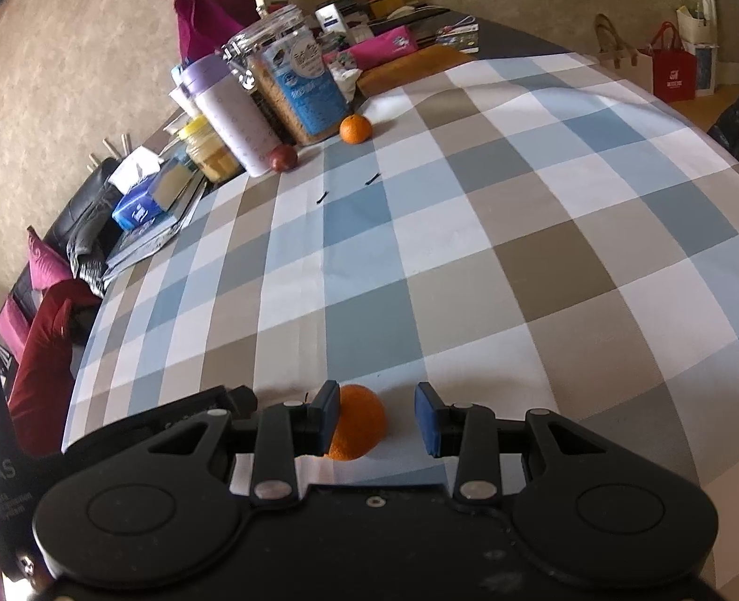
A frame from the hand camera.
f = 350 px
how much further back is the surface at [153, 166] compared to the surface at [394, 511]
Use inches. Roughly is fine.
~17 inches
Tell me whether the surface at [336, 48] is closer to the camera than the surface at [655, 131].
no
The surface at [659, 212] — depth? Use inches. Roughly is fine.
~7 inches
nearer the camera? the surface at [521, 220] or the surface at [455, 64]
the surface at [521, 220]
